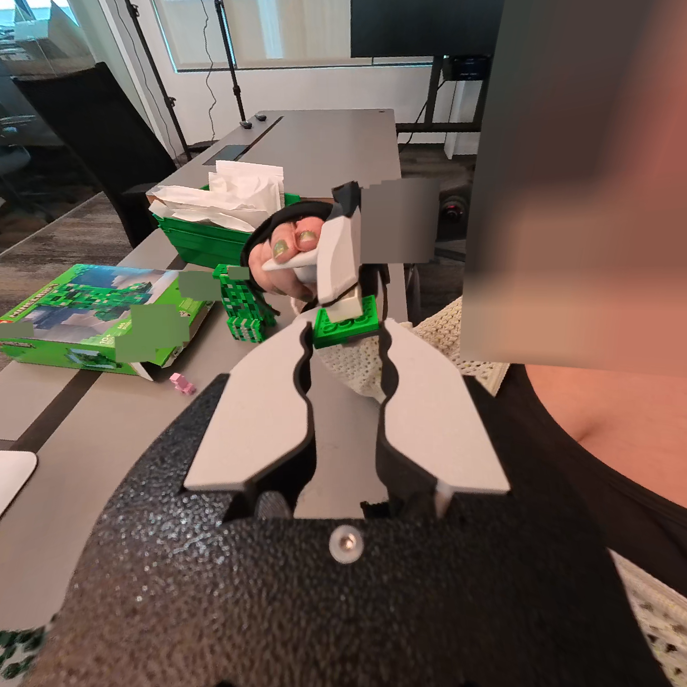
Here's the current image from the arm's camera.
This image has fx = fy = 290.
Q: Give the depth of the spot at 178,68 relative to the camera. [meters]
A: 3.254m.
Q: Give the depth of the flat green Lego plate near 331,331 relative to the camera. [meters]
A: 0.136m.
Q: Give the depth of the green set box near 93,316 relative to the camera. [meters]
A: 0.514m.
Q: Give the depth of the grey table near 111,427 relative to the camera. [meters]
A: 0.454m.
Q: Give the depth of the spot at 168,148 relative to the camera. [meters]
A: 3.644m.
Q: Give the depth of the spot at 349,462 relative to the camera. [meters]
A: 0.409m.
